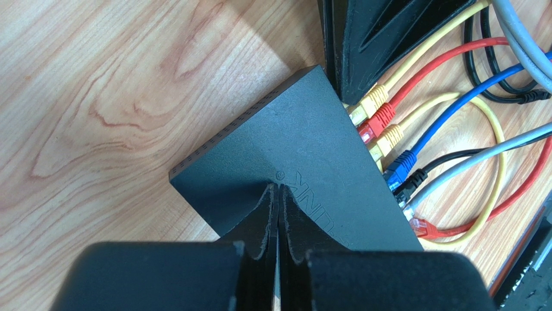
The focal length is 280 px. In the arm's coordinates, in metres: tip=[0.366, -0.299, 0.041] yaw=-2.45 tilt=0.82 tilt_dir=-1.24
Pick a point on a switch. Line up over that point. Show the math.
Switch: at (291, 143)
Going straight down, the gripper lands at: (262, 182)
Gap right in the picture ≈ 0.009 m
Gap up in the picture ≈ 0.026 m
Picture right, in the arm's axes = (cos(yaw), sin(yaw)) = (cos(-2.45), sin(-2.45)) = (-0.770, -0.638)
Picture up, in the arm's axes = (-sin(yaw), cos(yaw)) = (0.638, -0.770)
Move = gap right × picture right + gap up × picture up = 0.009 × (-0.770, -0.638) + 0.026 × (0.638, -0.770) = (0.010, -0.026) m
Goal = tip + move = (0.366, -0.299) + (0.010, -0.026) = (0.376, -0.325) m
Distance to move = √(0.010² + (-0.026)²) = 0.028 m
Lined up before moving (within 0.02 m)? 0.028 ≥ 0.02, so no
